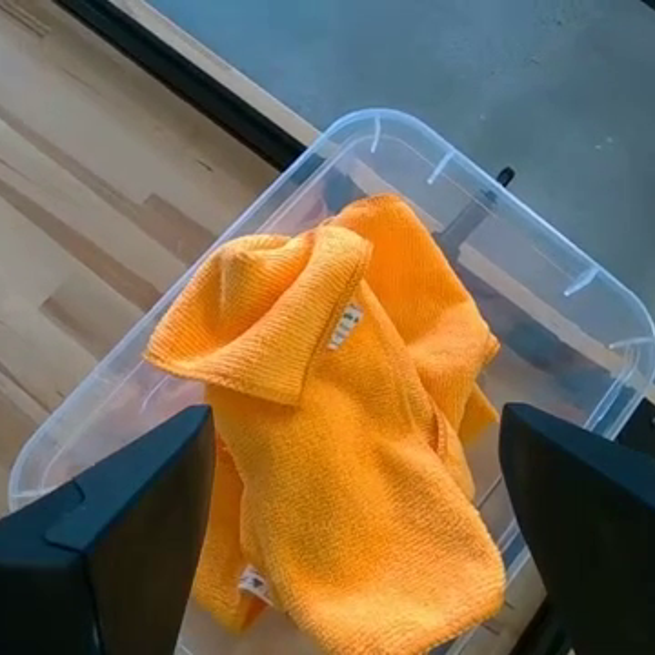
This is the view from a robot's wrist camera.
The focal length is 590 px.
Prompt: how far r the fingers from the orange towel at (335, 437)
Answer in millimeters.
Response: 152

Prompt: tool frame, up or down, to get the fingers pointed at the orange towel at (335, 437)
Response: down

